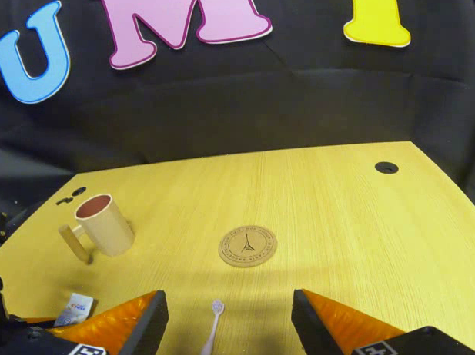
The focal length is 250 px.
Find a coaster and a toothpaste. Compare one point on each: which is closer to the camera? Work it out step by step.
Coaster: pixel (248, 245), depth ≈ 35.1 cm
Toothpaste: pixel (75, 306), depth ≈ 28.8 cm
Comparison: 28.8 < 35.1
Closer to the camera: toothpaste
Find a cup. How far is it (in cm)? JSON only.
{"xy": [104, 225], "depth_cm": 35.7}
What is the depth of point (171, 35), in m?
0.421
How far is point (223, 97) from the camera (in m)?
0.521
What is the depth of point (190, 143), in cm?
62.4
